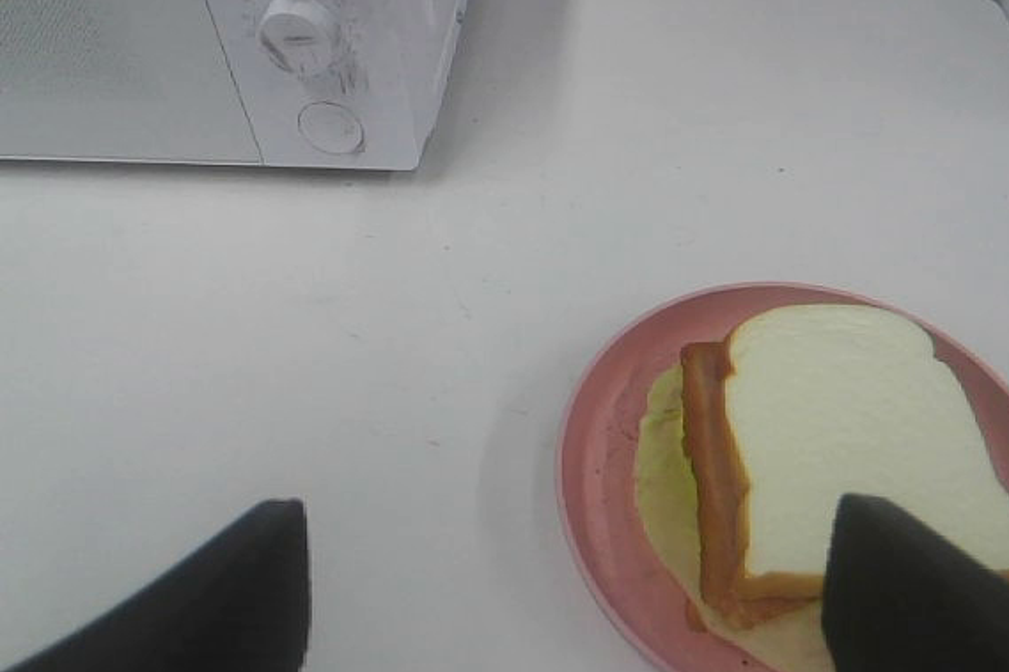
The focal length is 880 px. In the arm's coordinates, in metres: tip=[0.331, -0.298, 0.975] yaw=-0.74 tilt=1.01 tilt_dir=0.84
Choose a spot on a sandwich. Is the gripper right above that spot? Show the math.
Sandwich: at (834, 454)
Going straight down, the gripper lands: below the image
Gap right in the image ~ 0.108 m
Gap up in the image ~ 0.124 m
Image right, in the arm's axes = (cos(yaw), sin(yaw)) = (cos(-0.74), sin(-0.74)) = (0.738, -0.674)
Image up, in the arm's axes = (-sin(yaw), cos(yaw)) = (0.674, 0.738)
Move = gap right * image right + gap up * image up = 0.108 * (0.738, -0.674) + 0.124 * (0.674, 0.738) = (0.163, 0.019) m
Goal = tip + move = (0.331, -0.298) + (0.163, 0.019) = (0.494, -0.279) m
Length of the move = sqrt(0.163**2 + 0.019**2) = 0.164 m
Lined up (within 0.02 m)? 0.164 >= 0.02, so no
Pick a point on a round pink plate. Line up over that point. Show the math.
Round pink plate: at (594, 474)
Going straight down, the gripper lands: below the image
Gap right in the image ~ 0.014 m
Gap up in the image ~ 0.140 m
Image right, in the arm's axes = (cos(yaw), sin(yaw)) = (cos(-0.74), sin(-0.74)) = (0.738, -0.674)
Image up, in the arm's axes = (-sin(yaw), cos(yaw)) = (0.674, 0.738)
Move = gap right * image right + gap up * image up = 0.014 * (0.738, -0.674) + 0.140 * (0.674, 0.738) = (0.105, 0.094) m
Goal = tip + move = (0.331, -0.298) + (0.105, 0.094) = (0.436, -0.204) m
Length of the move = sqrt(0.105**2 + 0.094**2) = 0.141 m
Already lined up (within 0.02 m)? 0.141 >= 0.02, so no
